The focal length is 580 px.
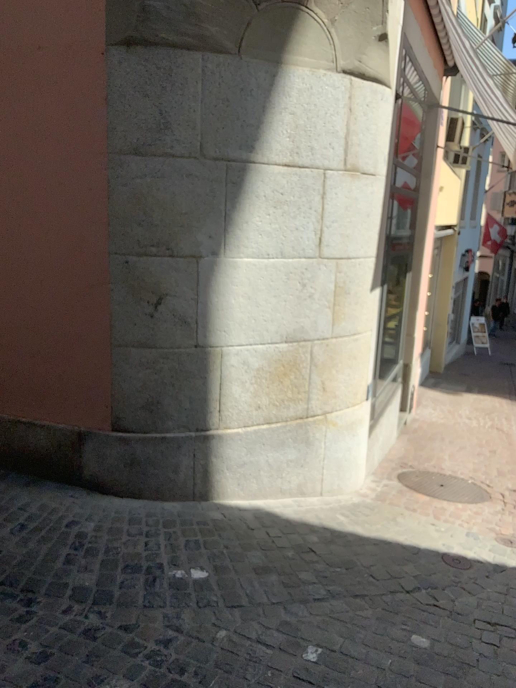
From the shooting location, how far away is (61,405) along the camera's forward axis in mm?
3385

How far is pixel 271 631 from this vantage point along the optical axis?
7.97ft

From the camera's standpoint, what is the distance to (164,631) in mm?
2383

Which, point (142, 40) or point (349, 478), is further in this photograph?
point (349, 478)

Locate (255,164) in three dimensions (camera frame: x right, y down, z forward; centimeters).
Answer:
(-2, -97, 315)

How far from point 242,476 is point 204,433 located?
0.39m

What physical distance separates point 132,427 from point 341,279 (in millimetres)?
1552

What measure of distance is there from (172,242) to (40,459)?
5.12ft

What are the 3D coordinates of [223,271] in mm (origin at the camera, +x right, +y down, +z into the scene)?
(-200, -391, 3211)

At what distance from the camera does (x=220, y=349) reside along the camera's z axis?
3309 mm

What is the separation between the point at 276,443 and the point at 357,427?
0.70 meters

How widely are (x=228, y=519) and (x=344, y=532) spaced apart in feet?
2.20

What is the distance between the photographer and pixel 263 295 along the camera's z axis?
3.34m

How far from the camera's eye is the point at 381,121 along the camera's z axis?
355 centimetres

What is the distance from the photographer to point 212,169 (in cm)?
307

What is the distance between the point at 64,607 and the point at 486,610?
1950 mm

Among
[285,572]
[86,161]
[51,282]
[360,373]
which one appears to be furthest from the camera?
[360,373]

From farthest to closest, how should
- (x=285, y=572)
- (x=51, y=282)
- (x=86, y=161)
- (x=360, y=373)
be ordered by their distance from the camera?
(x=360, y=373) > (x=51, y=282) > (x=86, y=161) > (x=285, y=572)

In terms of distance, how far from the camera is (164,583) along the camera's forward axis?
2.68 meters

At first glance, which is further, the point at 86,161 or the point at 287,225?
the point at 287,225

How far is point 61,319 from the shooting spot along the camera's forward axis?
129 inches

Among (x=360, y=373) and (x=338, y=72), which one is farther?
(x=360, y=373)

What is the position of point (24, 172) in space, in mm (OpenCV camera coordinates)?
(-1280, -926, 3154)
